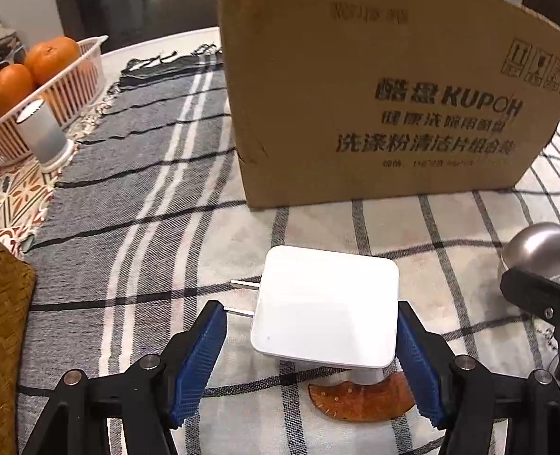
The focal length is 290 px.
Is point (461, 275) nearer the camera than point (153, 389), or is it the reverse?
Answer: point (153, 389)
In terms of distance to the camera, which is greater: point (226, 51) or point (209, 89)?
Answer: point (209, 89)
Please give distance of point (148, 374) from point (213, 262).
Answer: 10.2 cm
How much distance separates the camera from point (510, 390)?
Answer: 5.4 cm
What depth would a depth sensor at the camera report for point (213, 262)?
Answer: 17.1 cm
Tell me the distance between the camera and point (148, 374).
Answer: 7.1 cm
